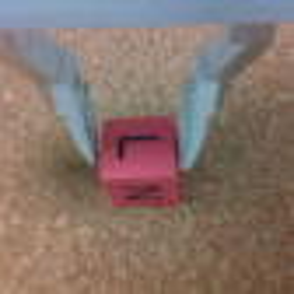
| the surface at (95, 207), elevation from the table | 0.0 centimeters |
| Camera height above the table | 18.6 centimeters |
